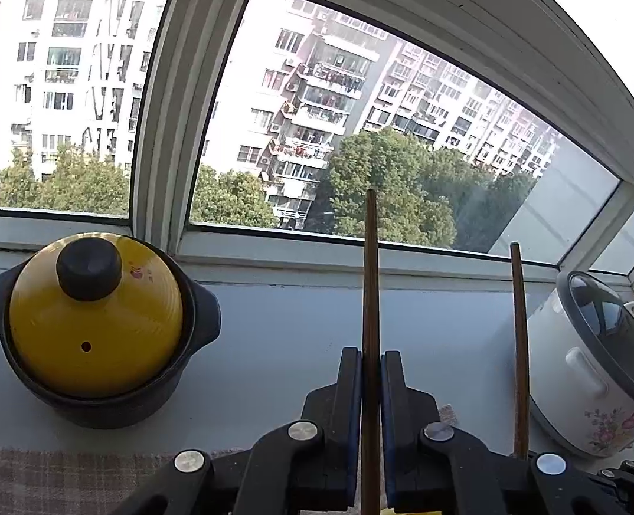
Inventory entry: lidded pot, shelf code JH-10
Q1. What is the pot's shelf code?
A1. JH-10

Q2. the depth at the surface at column 145, row 58? Answer in cm. Tell me briefly.
A2. Somewhere near 28.0 cm.

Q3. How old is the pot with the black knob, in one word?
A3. Unknown

Q4. Compare the depth of the white floral rice cooker located at column 597, row 368 and the yellow lid located at column 95, row 321. Which is farther? Answer in a sentence.
A4. I think the white floral rice cooker.

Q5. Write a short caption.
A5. A robot gripper holds a wooden stick in front of a window with cookware on the sill.

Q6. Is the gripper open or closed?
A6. Closed on a thin stick

